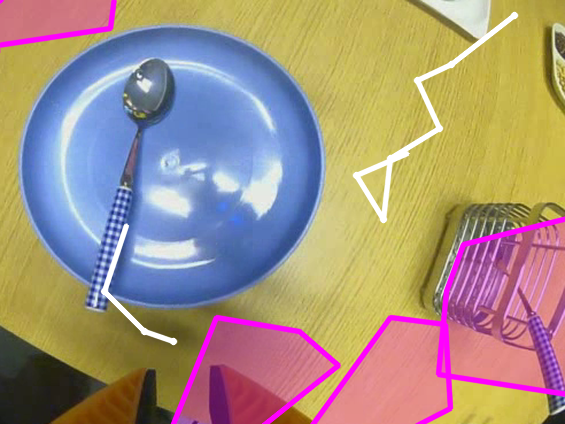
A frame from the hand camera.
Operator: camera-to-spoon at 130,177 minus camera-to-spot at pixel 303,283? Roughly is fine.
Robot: -4 centimeters
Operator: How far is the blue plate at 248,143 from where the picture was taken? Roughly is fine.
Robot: 26 centimeters
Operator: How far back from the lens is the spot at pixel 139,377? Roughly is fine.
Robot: 12 centimeters
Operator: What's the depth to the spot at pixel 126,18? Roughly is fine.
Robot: 25 centimeters
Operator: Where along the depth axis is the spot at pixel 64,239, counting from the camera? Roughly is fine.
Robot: 22 centimeters
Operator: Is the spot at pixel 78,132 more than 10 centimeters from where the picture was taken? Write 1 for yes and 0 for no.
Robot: 1
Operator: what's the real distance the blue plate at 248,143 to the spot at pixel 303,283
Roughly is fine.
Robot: 12 centimeters
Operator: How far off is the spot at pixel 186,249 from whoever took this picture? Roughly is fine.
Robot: 25 centimeters
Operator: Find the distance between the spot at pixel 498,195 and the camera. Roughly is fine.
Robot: 31 centimeters
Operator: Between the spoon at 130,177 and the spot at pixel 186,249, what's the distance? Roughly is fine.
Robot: 7 centimeters
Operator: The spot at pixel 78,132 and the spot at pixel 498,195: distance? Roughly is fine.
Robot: 36 centimeters
